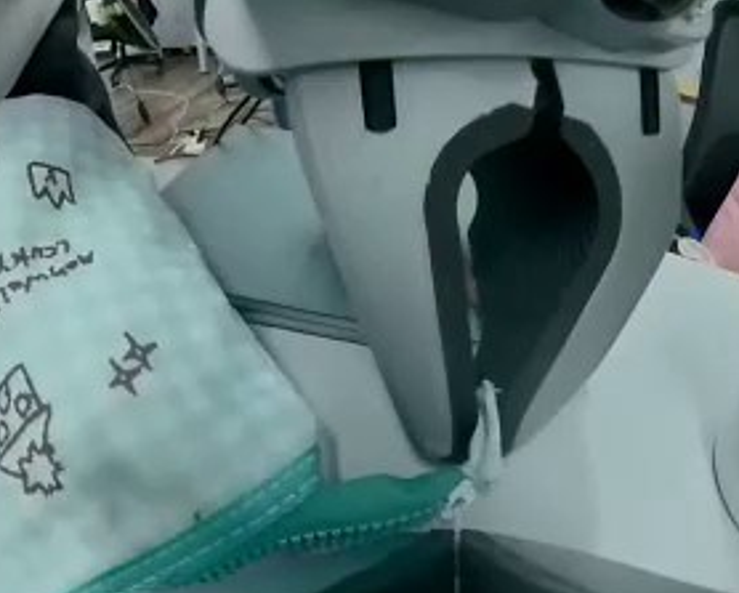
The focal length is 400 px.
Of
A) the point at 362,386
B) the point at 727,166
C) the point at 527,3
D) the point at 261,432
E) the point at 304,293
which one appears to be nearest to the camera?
the point at 527,3

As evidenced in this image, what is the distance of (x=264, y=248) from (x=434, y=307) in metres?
0.104

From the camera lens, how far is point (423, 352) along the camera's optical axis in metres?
0.107

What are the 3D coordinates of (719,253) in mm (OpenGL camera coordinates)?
(727, 105, -645)

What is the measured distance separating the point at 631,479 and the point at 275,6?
0.175 metres

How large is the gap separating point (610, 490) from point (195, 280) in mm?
151

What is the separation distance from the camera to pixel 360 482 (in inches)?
4.03

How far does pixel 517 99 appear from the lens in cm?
9.4

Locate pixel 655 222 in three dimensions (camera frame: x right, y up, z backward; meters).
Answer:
(0.083, 0.024, -0.099)

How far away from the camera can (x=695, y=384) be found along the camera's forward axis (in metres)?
0.140

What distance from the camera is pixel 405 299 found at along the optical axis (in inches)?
4.11

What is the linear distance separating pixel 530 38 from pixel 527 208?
5.0 cm

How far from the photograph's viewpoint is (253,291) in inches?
6.48

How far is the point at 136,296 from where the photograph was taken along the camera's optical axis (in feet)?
0.341

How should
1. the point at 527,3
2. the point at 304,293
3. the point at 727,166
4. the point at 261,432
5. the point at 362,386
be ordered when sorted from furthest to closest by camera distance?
the point at 727,166, the point at 304,293, the point at 362,386, the point at 261,432, the point at 527,3

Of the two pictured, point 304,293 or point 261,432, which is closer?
point 261,432

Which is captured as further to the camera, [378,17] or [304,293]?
[304,293]

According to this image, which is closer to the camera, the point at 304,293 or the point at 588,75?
the point at 588,75

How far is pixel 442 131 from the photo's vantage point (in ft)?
0.315

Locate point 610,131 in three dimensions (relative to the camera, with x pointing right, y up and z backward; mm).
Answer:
(64, 47, -94)

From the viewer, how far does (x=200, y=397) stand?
9.8 cm

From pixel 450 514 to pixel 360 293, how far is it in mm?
69

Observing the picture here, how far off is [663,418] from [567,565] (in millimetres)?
77
